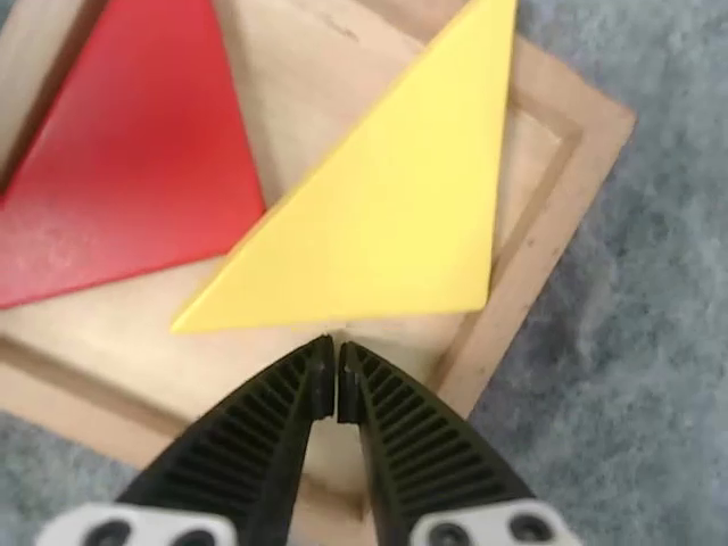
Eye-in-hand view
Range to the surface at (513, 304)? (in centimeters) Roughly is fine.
About 12 centimeters
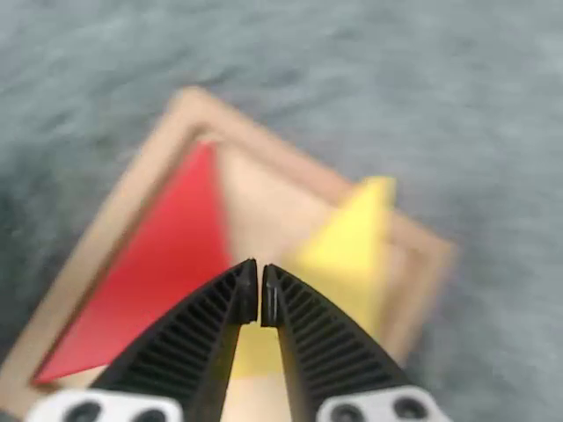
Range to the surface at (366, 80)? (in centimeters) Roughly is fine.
About 17 centimeters
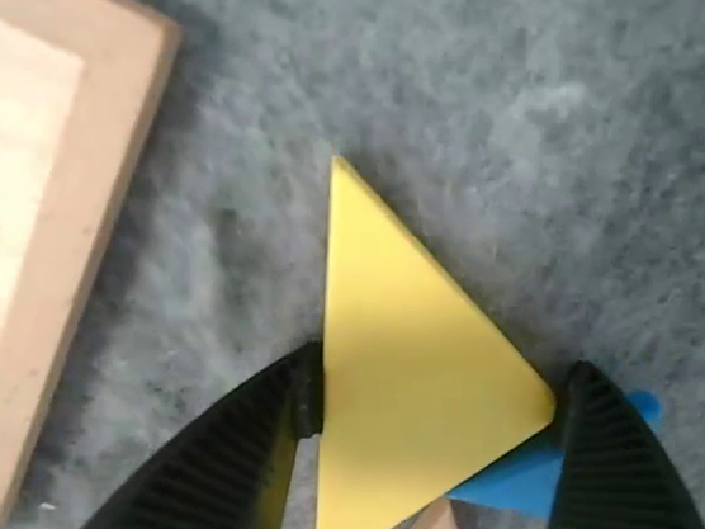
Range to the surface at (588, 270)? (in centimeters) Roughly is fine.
About 11 centimeters
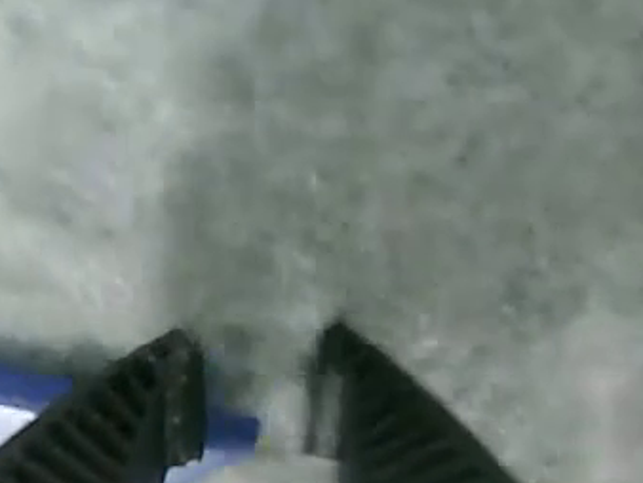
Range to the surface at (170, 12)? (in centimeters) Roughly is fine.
About 10 centimeters
